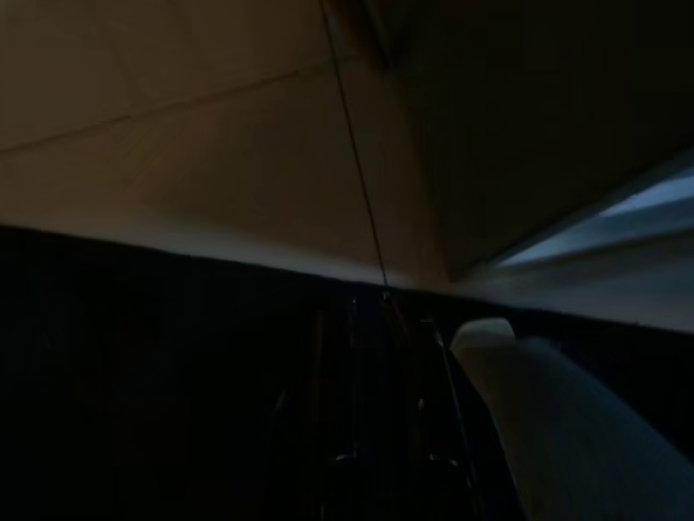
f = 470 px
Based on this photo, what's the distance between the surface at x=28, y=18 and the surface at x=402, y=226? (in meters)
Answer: 0.684 meters
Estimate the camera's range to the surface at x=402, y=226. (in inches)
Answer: 23.2 inches
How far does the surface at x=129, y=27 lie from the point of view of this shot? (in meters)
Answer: 0.711 meters
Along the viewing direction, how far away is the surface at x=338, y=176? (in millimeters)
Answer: 610 millimeters
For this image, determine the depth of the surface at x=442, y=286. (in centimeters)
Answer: 56.7 centimeters
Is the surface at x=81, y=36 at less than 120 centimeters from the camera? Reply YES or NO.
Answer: YES
